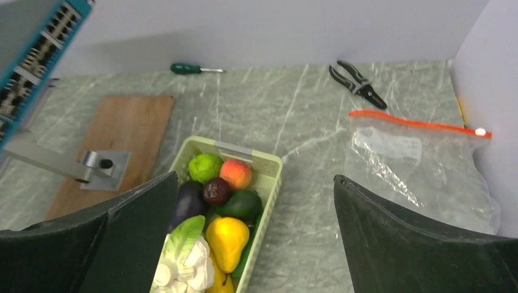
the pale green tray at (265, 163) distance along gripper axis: 21.9 centimetres
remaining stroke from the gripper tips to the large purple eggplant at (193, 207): 14.4 centimetres
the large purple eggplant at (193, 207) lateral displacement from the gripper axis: 12.4 centimetres left
